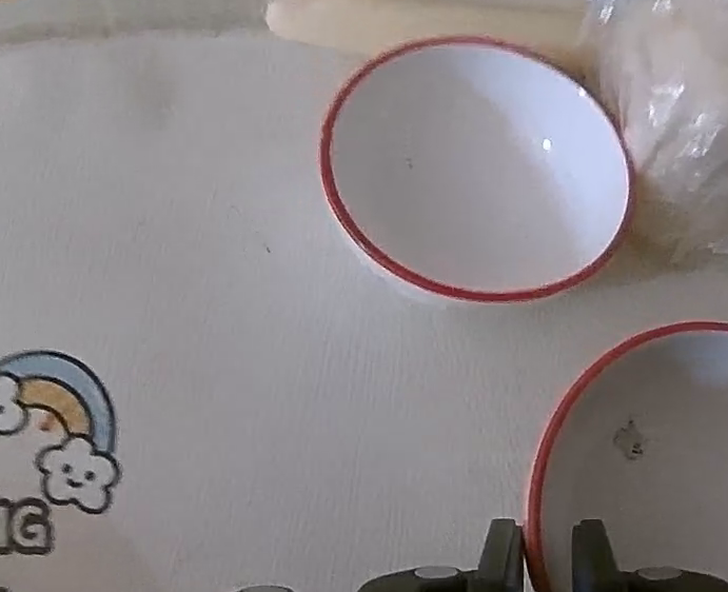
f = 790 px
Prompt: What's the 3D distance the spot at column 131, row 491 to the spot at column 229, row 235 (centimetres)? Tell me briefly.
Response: approx 8.1 cm

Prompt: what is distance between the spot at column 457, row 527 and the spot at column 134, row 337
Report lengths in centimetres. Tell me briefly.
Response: Roughly 10.6 cm.

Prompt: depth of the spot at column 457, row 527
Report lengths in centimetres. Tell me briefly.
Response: Depth: 20.8 cm.

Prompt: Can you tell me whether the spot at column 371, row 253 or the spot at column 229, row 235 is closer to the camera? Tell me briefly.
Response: The spot at column 371, row 253.

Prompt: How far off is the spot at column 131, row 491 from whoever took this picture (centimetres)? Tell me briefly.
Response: That's 20.4 cm.

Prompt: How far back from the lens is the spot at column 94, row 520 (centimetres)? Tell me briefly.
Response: Approximately 20.0 cm.

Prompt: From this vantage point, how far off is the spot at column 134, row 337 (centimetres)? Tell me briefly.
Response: About 22.3 cm from the camera.

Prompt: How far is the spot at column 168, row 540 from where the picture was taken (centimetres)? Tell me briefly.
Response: Its depth is about 19.9 cm.

